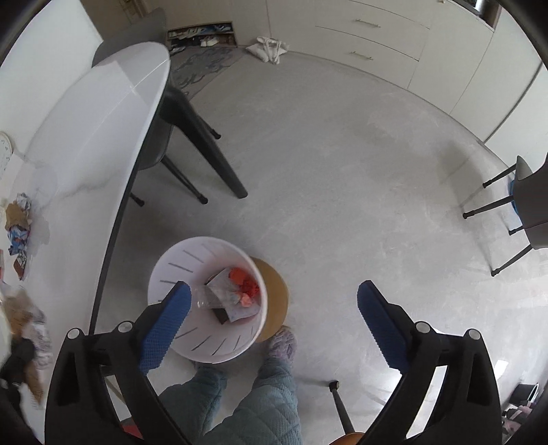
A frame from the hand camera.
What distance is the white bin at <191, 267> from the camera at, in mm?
490 mm.
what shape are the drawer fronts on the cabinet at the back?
they're wide rectangles.
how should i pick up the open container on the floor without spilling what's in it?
grip it by the rim and lift it slowly, keeping it upright.
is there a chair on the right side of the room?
yes, there is
